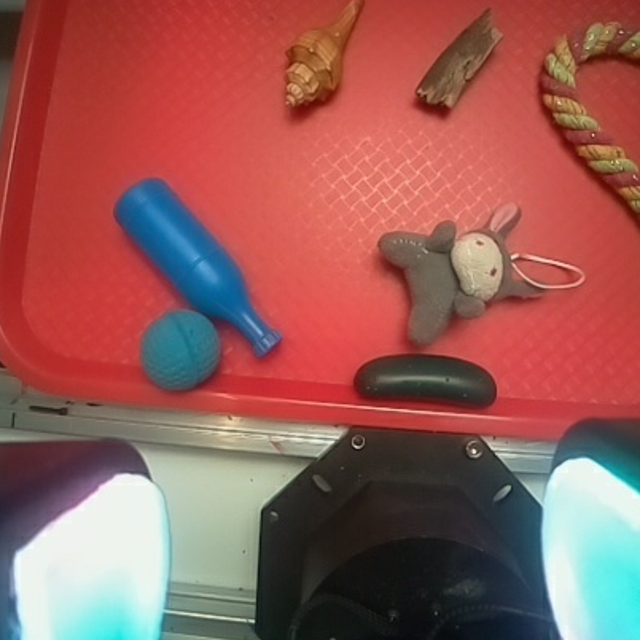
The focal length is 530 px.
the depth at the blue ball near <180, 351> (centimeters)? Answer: ~26.1 centimeters.
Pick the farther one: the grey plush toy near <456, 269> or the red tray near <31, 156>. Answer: The red tray.
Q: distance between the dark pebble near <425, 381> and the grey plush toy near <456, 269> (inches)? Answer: ~2.3 inches.
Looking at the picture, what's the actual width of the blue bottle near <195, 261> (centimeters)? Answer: ~3.2 centimeters.
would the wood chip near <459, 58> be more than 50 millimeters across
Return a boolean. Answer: False
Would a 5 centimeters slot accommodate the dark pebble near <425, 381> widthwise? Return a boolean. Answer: True
